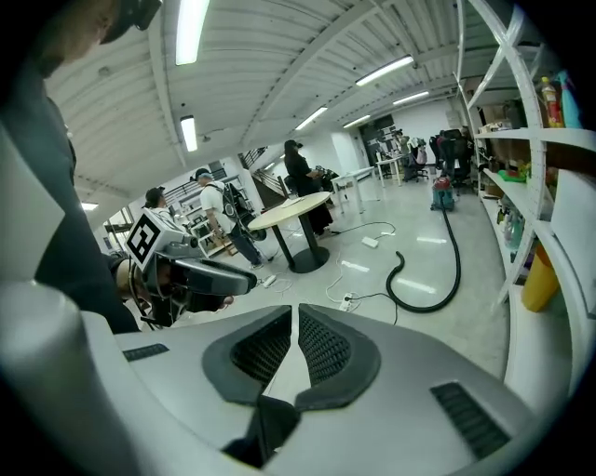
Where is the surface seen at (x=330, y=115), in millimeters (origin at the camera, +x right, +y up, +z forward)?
(1223, 4256, 4091)

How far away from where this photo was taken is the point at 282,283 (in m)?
1.639

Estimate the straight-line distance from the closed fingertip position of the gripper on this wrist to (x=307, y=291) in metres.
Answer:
1.381

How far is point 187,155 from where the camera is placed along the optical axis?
2869mm

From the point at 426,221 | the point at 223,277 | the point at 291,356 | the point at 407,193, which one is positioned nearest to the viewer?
the point at 223,277

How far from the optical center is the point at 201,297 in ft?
0.591

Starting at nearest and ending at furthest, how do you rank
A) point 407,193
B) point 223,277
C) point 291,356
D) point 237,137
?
1. point 223,277
2. point 291,356
3. point 407,193
4. point 237,137

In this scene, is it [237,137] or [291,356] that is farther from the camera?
[237,137]

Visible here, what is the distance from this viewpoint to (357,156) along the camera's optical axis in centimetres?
568.3

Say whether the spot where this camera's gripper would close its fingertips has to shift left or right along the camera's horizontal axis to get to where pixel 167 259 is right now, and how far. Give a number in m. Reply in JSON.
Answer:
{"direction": "left", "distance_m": 0.159}

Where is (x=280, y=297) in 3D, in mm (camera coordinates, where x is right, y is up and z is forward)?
(-159, -671, 1416)

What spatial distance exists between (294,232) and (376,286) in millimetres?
2210

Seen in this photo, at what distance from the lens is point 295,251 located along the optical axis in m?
2.301

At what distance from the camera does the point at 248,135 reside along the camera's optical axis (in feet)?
11.312

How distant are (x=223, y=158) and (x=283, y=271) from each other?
13.172 ft

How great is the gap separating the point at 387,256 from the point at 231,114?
375.2cm

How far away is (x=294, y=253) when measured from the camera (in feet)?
7.385

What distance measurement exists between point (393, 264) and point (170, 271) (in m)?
1.589

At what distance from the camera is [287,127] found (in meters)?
4.088

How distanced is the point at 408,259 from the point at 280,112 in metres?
4.178

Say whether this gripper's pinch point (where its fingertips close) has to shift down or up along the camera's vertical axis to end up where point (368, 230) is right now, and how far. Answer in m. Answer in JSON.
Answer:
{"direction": "up", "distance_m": 0.123}

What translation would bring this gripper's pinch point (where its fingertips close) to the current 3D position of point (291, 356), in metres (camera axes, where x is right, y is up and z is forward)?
(-0.020, -0.805, 0.704)

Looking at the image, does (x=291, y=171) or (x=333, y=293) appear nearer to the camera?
(x=333, y=293)

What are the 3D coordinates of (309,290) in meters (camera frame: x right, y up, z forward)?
(0.140, -0.569, 1.375)

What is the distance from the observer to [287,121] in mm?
3621

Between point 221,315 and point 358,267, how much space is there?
1652 millimetres

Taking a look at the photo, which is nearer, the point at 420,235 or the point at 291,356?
the point at 291,356
